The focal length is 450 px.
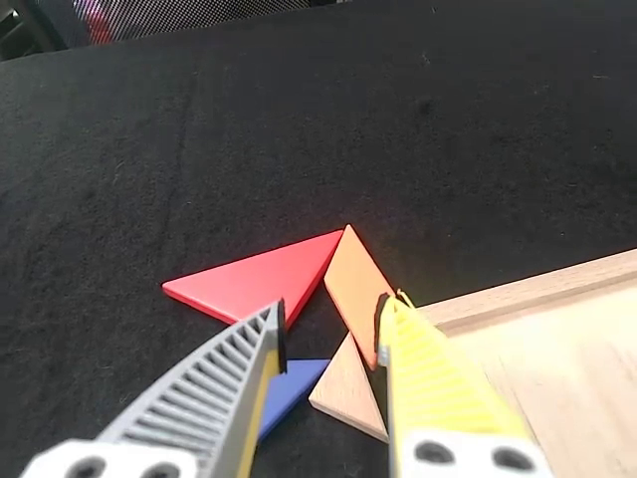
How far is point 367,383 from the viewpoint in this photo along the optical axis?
180mm

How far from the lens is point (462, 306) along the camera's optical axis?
0.193m

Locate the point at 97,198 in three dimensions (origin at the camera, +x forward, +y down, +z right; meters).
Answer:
(0.274, -0.021, -0.127)

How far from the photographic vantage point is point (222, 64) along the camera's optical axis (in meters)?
0.355

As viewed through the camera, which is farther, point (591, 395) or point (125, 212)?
point (125, 212)

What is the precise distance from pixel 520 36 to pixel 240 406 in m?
0.337

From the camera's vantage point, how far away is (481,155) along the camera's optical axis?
255 mm

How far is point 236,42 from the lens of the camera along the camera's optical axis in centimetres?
37.6

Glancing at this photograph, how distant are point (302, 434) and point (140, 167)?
0.634 feet

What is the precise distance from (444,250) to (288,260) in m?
0.075

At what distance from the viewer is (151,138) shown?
1.003 ft

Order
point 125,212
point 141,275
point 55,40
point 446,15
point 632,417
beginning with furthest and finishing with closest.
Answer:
point 55,40
point 446,15
point 125,212
point 141,275
point 632,417

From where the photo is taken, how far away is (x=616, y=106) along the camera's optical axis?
0.263 metres

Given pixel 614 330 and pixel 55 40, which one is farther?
pixel 55 40

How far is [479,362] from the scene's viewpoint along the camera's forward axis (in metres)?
0.181

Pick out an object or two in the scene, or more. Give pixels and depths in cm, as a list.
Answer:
- red triangle (260, 280): 21.1 cm
- orange parallelogram (353, 284): 20.5 cm
- wood-coloured triangle (348, 393): 17.8 cm

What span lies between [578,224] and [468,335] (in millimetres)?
84

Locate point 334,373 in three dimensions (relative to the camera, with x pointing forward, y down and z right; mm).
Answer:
(184, 57, 11)
